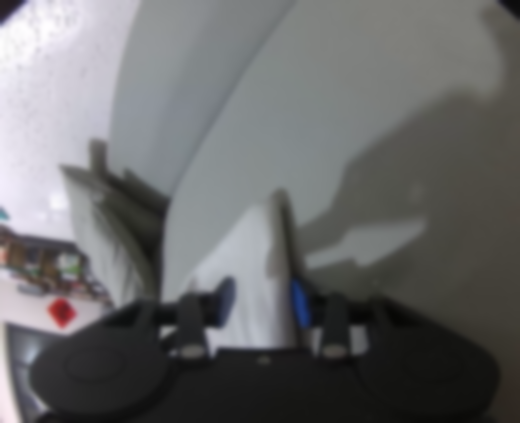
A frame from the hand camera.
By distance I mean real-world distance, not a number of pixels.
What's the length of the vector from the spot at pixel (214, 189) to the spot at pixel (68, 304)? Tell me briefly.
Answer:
126 inches
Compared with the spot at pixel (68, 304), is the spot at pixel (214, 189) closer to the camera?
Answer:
Yes.
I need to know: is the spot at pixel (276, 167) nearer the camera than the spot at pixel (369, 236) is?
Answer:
No.
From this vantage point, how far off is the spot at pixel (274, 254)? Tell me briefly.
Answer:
The depth is 6 inches.
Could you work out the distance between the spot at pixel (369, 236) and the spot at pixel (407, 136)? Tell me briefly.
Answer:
About 2 inches, straight-line.
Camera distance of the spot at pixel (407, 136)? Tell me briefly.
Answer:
4 inches from the camera.
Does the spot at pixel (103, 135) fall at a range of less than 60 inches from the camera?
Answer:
Yes.
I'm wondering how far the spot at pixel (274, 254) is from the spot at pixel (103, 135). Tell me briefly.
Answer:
The distance is about 31 inches.
